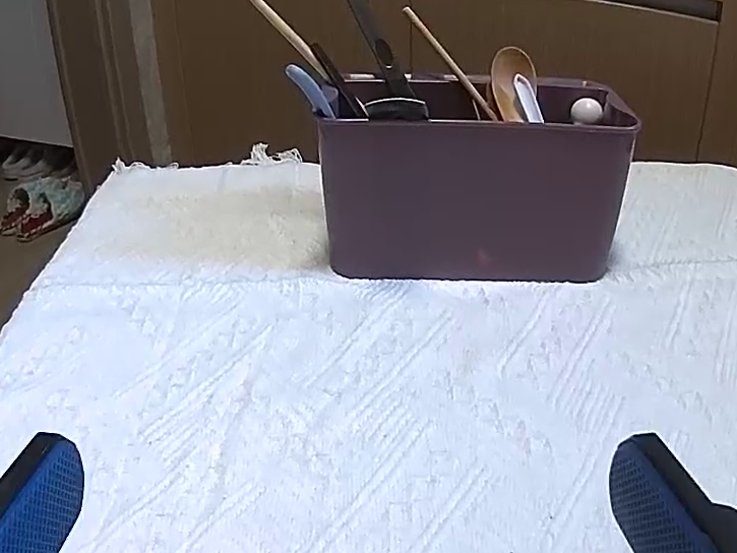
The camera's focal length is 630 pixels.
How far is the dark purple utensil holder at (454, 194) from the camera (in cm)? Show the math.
Physical size ≈ 18.0 cm
Opposite edges: (321, 175), (625, 181)
Apparent size = √((625 − 321)² + (181 − 175)²) = 304 px
Distance from the camera = focal length × physical size ÷ apparent size = 630 × 18.0 ÷ 304 = 37.3 cm
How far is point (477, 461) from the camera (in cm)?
27.0
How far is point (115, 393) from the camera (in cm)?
31.1
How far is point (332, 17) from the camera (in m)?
0.936
